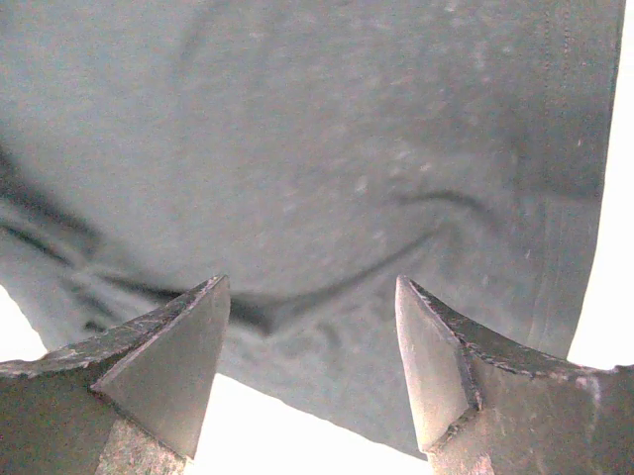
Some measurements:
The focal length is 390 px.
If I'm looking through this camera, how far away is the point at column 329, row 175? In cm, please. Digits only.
21.8
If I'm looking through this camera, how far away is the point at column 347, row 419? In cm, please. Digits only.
32.1
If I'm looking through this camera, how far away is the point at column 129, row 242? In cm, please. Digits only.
32.9
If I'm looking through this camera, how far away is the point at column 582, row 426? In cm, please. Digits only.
4.5
